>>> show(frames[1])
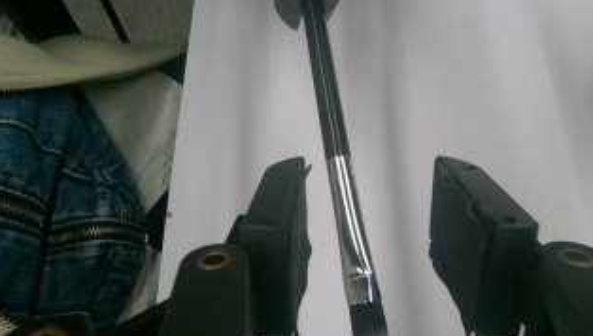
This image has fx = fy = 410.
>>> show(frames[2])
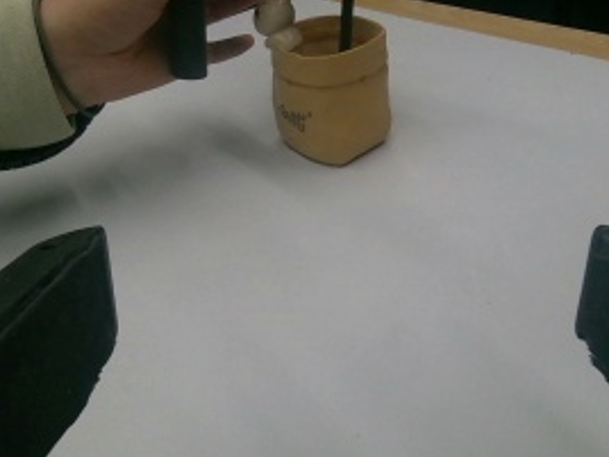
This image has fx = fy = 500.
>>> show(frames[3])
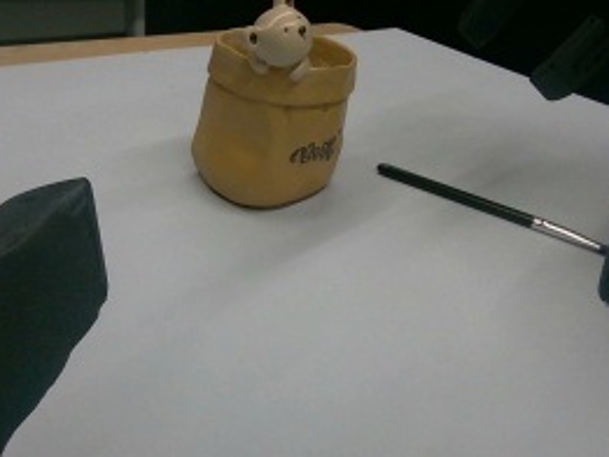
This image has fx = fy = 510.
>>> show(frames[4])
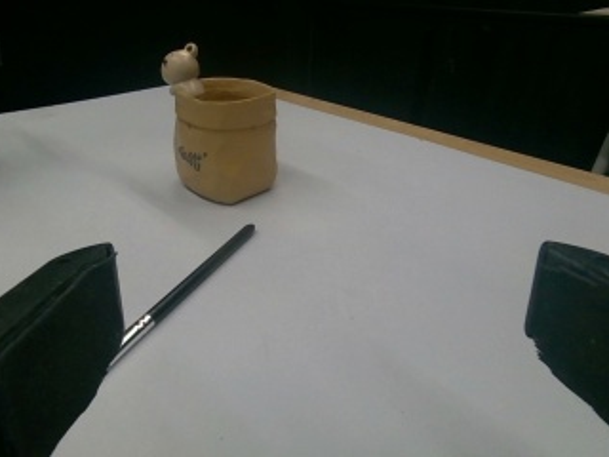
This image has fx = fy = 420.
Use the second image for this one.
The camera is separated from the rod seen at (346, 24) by 31.3 centimetres.
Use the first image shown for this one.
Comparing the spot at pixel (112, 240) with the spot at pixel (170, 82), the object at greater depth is the spot at pixel (170, 82).
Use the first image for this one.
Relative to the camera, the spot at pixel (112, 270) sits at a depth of 29.0 centimetres.
